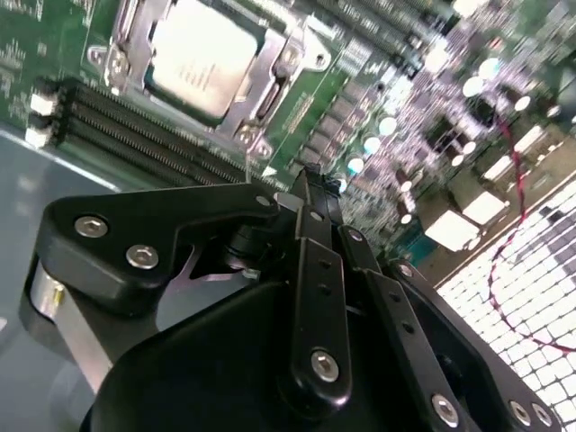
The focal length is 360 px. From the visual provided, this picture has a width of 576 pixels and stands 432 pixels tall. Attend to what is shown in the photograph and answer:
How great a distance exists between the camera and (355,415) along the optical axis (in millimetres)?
64

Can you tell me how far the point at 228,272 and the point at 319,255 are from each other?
3.0cm

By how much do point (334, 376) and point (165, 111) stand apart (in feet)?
0.538

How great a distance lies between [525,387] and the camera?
0.282 ft

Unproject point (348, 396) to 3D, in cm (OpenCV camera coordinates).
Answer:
(1.1, 3.1, 6.0)

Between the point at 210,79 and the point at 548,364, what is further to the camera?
the point at 210,79

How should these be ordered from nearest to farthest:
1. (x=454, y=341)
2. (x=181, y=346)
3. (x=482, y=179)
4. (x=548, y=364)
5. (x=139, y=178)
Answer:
(x=181, y=346) → (x=454, y=341) → (x=548, y=364) → (x=482, y=179) → (x=139, y=178)

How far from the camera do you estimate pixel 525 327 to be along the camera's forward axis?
0.143 m

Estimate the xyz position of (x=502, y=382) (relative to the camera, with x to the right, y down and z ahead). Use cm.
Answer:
(5.1, 4.0, 8.3)

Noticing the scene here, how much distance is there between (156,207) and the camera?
8.6 centimetres

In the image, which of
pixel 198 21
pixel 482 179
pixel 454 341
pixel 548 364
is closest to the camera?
pixel 454 341

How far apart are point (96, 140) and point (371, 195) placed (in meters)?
0.158

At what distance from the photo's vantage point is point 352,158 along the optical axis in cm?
18.7

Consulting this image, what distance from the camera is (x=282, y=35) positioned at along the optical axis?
0.158 metres

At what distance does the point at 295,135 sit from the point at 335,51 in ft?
0.149

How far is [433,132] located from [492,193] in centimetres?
4.2

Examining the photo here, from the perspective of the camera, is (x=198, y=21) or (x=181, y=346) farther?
(x=198, y=21)

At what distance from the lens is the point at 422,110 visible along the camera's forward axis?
177 mm

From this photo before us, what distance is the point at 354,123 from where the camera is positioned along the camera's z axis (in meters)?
0.183

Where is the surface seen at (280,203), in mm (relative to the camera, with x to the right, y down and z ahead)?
(-2, -4, 124)

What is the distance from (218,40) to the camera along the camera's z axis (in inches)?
6.25

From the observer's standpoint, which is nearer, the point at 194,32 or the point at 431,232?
the point at 194,32

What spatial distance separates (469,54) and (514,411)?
0.483ft
